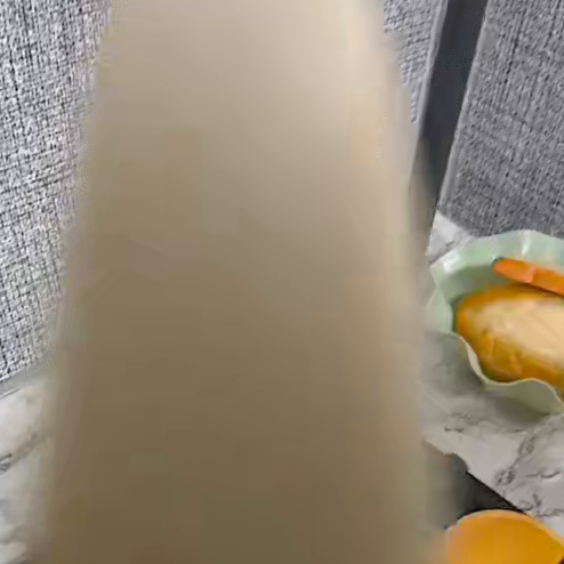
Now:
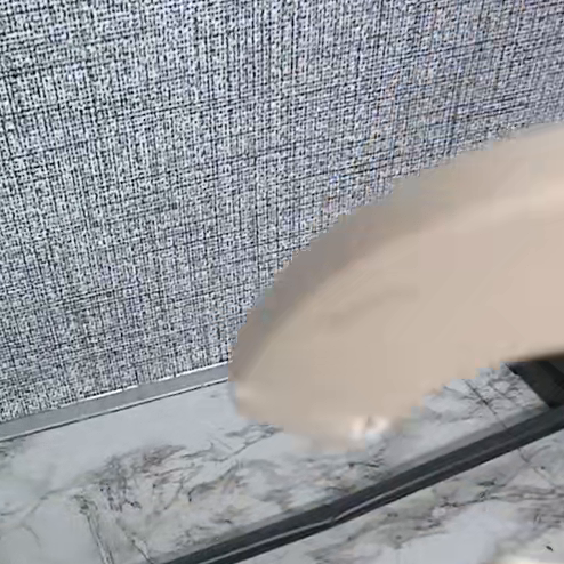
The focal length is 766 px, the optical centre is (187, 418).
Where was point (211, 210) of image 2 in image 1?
out of view
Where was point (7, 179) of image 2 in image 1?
out of view
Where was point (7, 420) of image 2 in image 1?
out of view
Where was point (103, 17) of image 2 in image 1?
out of view
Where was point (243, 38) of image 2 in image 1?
out of view
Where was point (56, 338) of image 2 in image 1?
out of view
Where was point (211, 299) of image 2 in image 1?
out of view
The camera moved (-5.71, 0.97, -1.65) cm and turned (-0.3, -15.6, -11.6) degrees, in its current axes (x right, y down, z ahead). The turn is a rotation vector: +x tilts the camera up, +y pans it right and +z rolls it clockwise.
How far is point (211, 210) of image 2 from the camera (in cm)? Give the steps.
Match in image 1: out of view, so can't triangulate
Estimated depth ≈ 66.6 cm
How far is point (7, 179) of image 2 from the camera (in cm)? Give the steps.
Match in image 1: out of view, so can't triangulate
Estimated depth ≈ 60.3 cm
